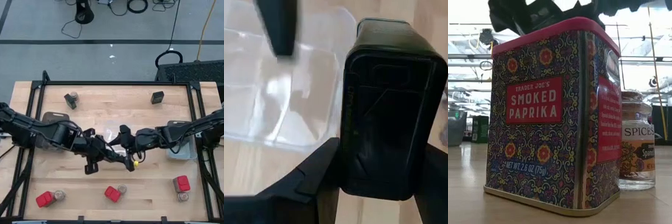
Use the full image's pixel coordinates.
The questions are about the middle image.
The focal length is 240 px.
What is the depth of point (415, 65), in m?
0.072
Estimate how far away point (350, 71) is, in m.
0.074
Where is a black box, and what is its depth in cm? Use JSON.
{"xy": [388, 104], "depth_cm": 7.7}
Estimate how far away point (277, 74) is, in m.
0.286
